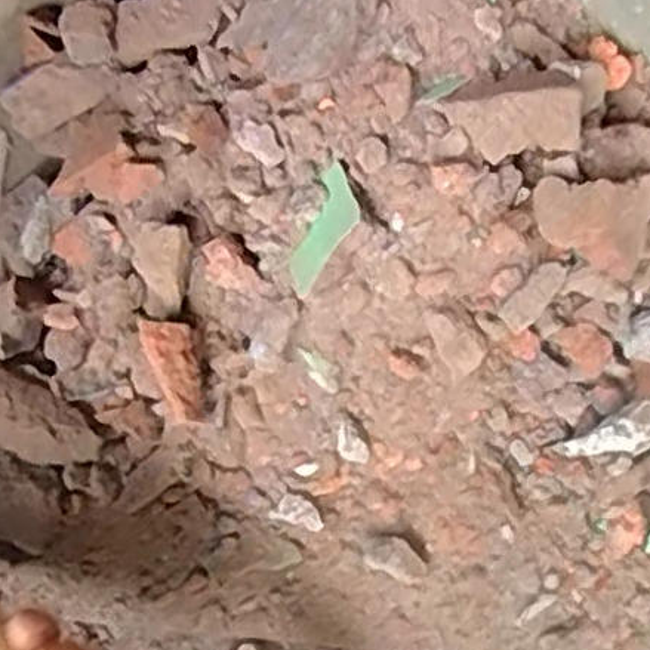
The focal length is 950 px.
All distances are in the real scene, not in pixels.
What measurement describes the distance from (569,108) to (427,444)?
0.176 meters

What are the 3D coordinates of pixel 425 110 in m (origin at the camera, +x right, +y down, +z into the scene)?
(0.048, -0.101, 0.444)

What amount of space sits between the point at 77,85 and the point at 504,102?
20.8 cm

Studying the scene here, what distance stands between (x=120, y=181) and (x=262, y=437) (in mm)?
141

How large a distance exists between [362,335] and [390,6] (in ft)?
0.513

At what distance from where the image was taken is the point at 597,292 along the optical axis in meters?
0.465

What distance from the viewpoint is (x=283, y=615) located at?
488mm

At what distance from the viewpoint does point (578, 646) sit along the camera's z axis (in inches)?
18.81

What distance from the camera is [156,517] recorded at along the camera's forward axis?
469mm

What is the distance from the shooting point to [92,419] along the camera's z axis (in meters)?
0.452

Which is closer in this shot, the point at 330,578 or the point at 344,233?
the point at 344,233

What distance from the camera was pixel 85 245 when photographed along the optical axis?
46.2 centimetres

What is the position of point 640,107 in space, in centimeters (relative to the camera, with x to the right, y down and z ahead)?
(16.3, -11.2, 48.5)

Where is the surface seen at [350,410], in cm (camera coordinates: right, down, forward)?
(1.2, 4.2, 47.0)

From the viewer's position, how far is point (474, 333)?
1.498 ft

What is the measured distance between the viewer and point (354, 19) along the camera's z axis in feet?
1.394

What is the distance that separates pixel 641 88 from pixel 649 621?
273mm

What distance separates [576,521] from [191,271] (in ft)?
0.736

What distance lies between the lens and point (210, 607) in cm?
48.2
